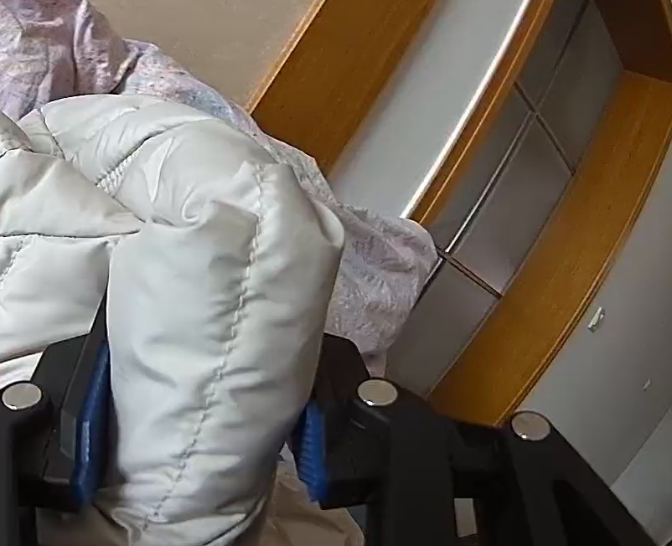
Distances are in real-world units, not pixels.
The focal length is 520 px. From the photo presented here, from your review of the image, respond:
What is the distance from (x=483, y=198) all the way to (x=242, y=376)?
149.3 cm

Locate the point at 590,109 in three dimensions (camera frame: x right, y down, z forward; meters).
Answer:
(0.939, -0.512, 1.623)

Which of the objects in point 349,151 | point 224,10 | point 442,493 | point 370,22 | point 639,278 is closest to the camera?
point 442,493

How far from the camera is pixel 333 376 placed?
0.100m

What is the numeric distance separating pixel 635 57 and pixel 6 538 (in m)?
2.017

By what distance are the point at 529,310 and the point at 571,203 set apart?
0.394 m

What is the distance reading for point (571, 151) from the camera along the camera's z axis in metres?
1.654

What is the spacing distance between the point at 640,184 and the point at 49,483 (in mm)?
1856

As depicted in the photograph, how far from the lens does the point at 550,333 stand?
5.278 feet

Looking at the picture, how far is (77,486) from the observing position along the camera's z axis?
66mm

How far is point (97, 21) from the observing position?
0.433 meters

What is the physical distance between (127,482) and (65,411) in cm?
1.8

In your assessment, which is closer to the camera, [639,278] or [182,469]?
[182,469]

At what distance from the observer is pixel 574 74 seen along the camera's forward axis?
1.488m

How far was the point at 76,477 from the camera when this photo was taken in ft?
0.220

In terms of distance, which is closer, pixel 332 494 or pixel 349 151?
pixel 332 494

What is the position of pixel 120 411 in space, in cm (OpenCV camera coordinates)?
(-3.7, 2.6, 8.5)

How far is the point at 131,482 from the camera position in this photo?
0.083m

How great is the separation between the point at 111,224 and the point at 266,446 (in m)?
0.062

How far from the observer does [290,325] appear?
8.8 centimetres

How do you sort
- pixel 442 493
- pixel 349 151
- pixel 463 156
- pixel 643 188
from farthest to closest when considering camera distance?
pixel 643 188 → pixel 463 156 → pixel 349 151 → pixel 442 493

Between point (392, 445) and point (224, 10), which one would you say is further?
point (224, 10)

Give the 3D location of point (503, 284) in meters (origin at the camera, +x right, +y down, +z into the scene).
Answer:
(0.592, 0.059, 1.760)
